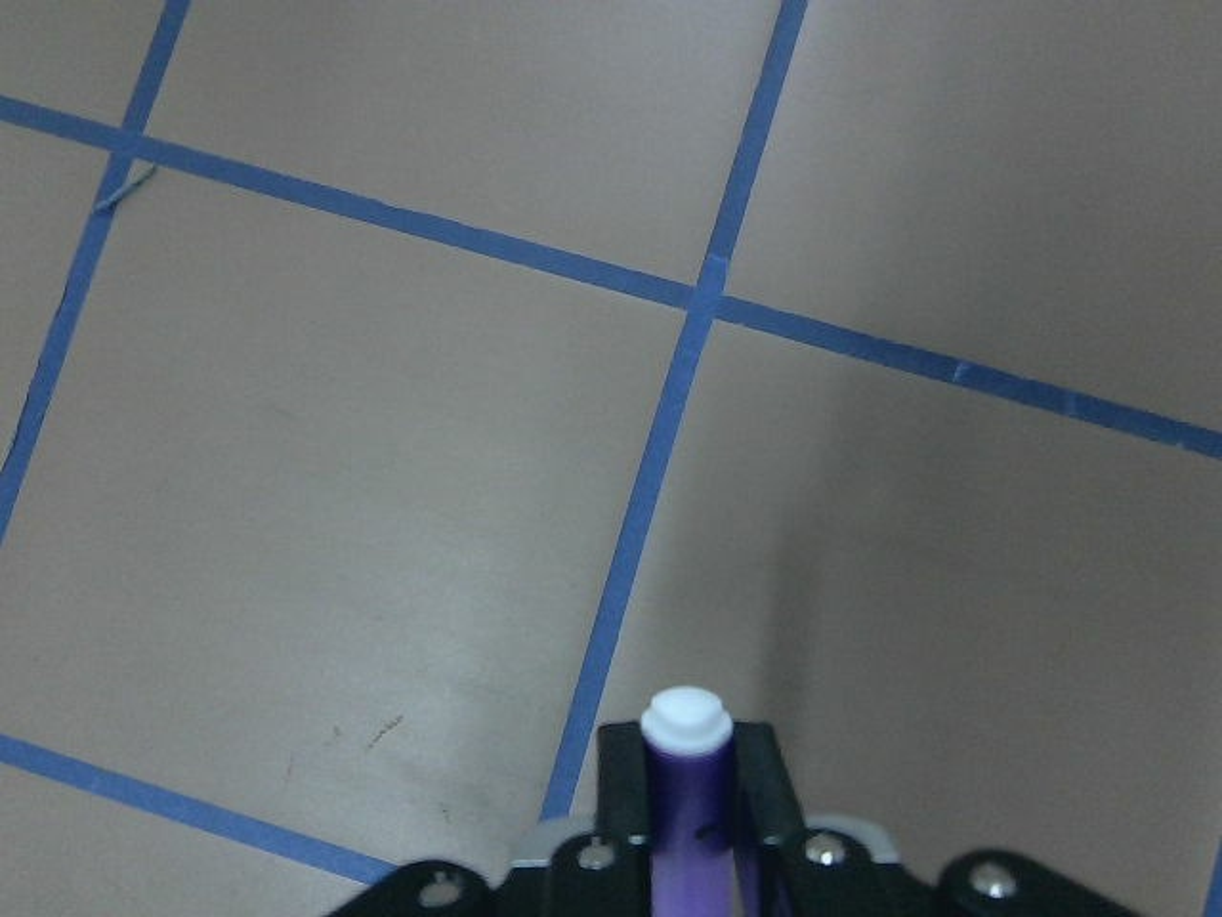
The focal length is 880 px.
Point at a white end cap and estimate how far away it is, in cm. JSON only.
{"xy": [684, 721], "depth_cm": 14.6}
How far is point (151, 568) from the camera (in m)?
0.341
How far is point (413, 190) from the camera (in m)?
0.347
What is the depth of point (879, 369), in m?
0.335
